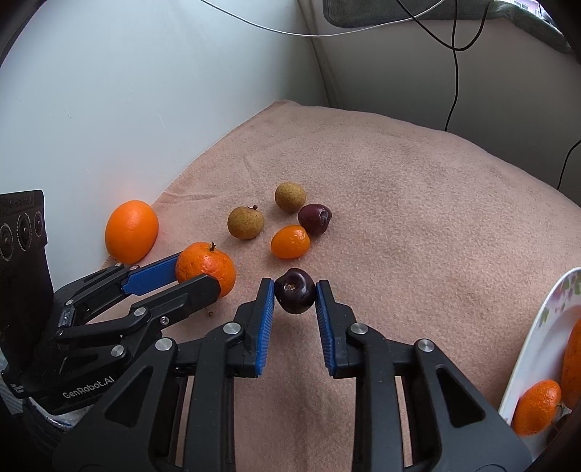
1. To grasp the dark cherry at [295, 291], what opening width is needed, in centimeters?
about 2.1 centimeters
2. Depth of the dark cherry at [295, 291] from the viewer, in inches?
about 4.4 inches
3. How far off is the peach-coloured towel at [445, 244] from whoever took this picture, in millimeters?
about 131 millimeters
